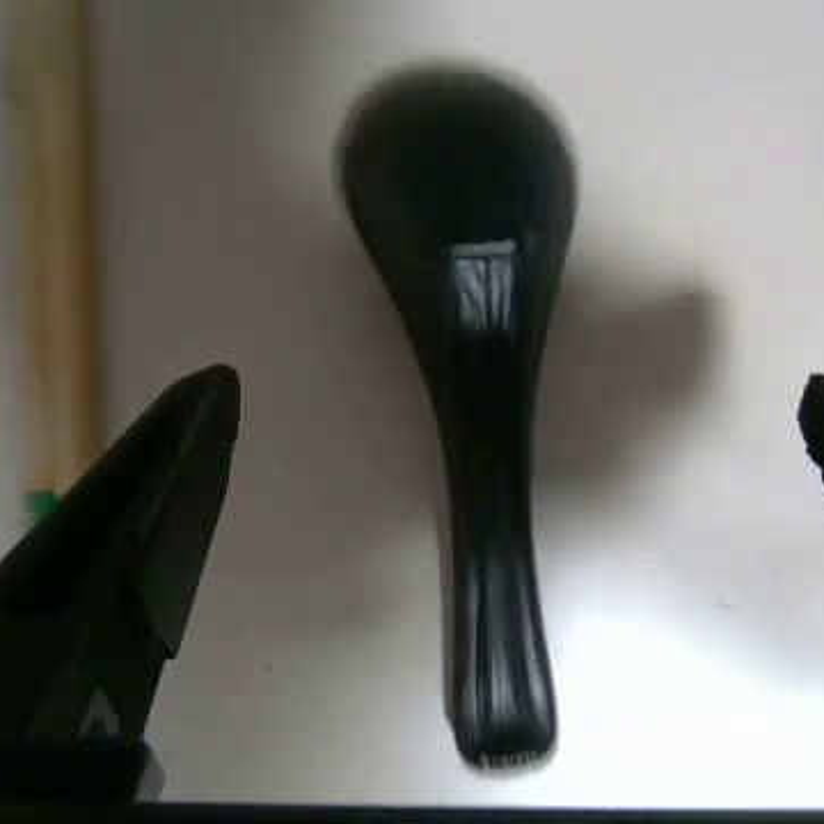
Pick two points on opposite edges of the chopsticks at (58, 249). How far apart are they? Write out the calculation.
Real size ≈ 1.5 cm
Edge pixels: (24, 250), (97, 248)
Apparent size = sqrt((97 - 24)^2 + (250 - 248)^2) = 73 px
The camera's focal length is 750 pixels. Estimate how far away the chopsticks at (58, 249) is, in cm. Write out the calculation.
Distance = focal length * real size / apparent size = 750 * 1.5 / 73 = 15.4 cm
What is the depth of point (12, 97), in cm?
16.0
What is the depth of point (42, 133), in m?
0.158
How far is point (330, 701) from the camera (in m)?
0.179
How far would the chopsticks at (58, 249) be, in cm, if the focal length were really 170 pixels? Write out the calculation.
Distance = focal length * real size / apparent size = 170 * 1.5 / 73 = 3.5 cm
